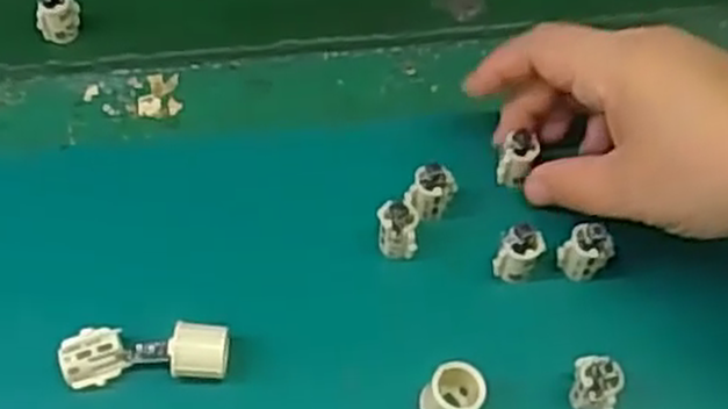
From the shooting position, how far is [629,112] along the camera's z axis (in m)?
0.320

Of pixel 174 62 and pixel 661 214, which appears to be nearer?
pixel 661 214

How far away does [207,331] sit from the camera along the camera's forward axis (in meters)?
0.327

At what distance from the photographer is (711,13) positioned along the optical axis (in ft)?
1.493

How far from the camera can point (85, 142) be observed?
400 millimetres

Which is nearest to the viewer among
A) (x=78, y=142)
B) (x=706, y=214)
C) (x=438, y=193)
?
(x=706, y=214)

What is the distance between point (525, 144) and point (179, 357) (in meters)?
0.158

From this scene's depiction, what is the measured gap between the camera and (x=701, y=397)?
39.2cm

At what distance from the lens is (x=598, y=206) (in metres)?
0.341

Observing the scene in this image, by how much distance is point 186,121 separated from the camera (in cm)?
40.9

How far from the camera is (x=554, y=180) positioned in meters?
0.358

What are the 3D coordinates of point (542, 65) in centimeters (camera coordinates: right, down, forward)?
(6.6, -5.2, 34.4)

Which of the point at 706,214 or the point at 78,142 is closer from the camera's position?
the point at 706,214

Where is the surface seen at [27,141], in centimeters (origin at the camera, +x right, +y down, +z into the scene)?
(-14.6, -2.8, 39.7)

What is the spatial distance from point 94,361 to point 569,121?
8.35 inches

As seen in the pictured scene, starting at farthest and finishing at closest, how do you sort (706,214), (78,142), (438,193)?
(78,142) > (438,193) > (706,214)

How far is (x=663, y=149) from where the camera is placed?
31.6 centimetres

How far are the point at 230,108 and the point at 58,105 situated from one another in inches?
3.01

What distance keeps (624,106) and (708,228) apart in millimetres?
51

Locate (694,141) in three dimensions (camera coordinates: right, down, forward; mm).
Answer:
(110, -21, 308)

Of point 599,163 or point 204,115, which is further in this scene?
point 204,115
